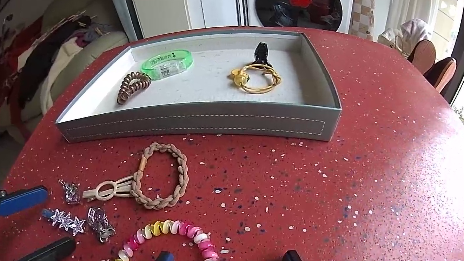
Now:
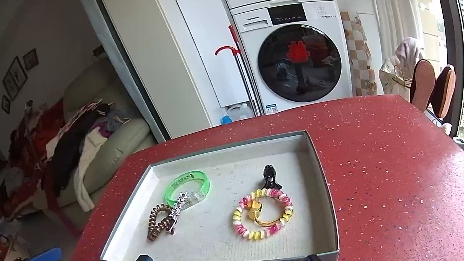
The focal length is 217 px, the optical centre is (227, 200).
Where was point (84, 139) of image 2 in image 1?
[58, 49]
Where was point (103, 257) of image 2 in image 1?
[60, 120]
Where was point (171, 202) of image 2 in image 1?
[147, 70]
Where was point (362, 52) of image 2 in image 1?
[366, 17]
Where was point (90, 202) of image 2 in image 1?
hidden
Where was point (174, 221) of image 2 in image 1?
[148, 85]
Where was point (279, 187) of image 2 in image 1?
[270, 65]
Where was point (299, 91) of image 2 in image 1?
hidden
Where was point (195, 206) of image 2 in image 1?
[173, 77]
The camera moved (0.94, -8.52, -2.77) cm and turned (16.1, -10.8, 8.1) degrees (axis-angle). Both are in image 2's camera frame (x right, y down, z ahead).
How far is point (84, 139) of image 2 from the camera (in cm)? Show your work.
Match in image 1: (58, 49)
Lens distortion: too large to triangulate
Depth by eye ≈ 98.8 cm
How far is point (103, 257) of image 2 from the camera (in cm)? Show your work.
Match in image 1: (60, 120)
Lens distortion: too large to triangulate
Depth by eye ≈ 25.6 cm
